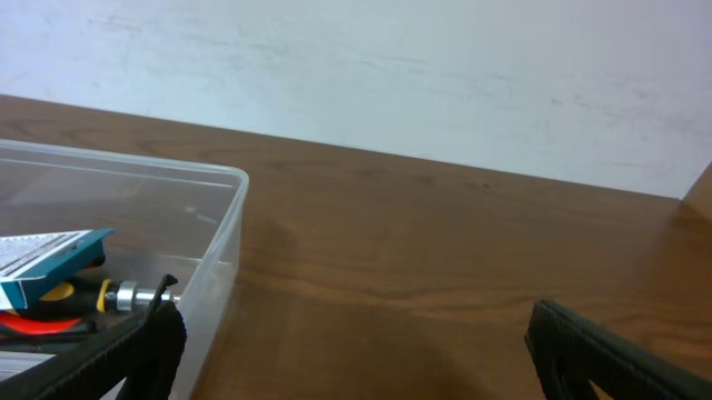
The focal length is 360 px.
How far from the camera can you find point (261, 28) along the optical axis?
0.52 meters

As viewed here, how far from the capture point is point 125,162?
0.29 meters

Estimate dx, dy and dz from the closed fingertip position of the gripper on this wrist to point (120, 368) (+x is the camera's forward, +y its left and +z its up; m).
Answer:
(-0.025, 0.045, 0.002)

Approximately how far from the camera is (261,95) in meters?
0.56

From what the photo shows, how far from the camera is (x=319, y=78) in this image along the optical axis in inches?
21.46

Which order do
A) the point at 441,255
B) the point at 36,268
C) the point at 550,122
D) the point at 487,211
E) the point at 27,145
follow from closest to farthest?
the point at 36,268 → the point at 27,145 → the point at 441,255 → the point at 487,211 → the point at 550,122

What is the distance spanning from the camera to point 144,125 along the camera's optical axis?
0.58m

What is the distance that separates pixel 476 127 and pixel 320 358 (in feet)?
1.45

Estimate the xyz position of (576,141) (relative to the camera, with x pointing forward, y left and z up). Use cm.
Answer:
(58.0, -36.3, 9.2)

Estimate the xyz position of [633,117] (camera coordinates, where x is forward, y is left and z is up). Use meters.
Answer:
(0.555, -0.436, 0.126)

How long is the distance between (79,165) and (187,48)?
0.32 m

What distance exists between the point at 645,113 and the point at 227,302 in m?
0.65

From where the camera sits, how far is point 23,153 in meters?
0.28

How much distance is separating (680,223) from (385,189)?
0.46m

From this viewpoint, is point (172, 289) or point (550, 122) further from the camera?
point (550, 122)

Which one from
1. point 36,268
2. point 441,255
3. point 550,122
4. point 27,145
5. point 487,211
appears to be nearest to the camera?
point 36,268

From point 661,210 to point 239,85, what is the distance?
703mm

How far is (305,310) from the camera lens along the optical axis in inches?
12.17

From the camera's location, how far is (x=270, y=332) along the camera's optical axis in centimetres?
28.6

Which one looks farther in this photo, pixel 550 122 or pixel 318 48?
pixel 550 122

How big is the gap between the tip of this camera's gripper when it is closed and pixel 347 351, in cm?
20.4

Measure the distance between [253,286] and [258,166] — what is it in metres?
0.24

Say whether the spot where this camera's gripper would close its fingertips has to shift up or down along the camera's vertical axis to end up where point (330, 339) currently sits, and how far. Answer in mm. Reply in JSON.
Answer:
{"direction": "down", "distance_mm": 78}

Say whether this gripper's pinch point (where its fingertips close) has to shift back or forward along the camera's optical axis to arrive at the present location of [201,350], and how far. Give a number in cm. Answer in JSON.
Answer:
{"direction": "forward", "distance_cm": 16.2}

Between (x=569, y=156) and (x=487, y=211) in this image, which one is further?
(x=569, y=156)

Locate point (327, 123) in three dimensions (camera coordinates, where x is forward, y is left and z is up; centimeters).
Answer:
(58.3, 4.0, 12.0)

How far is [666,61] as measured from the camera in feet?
1.68
